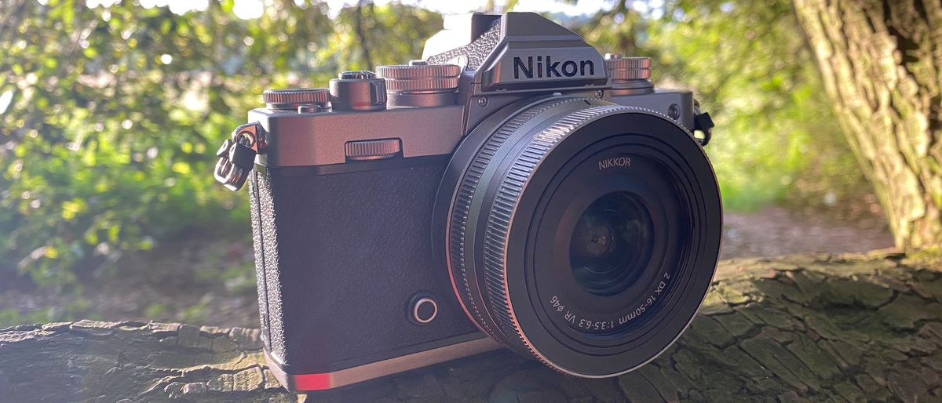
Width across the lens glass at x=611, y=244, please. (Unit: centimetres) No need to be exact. About 3 cm.
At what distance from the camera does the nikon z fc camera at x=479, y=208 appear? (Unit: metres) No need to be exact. About 0.28 m.
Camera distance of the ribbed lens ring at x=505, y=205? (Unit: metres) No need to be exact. About 0.27 m.
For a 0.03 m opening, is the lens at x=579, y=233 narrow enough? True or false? False.
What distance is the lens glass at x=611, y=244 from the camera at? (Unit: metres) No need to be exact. About 0.30 m.
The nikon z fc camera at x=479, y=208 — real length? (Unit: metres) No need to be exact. About 0.13 m.
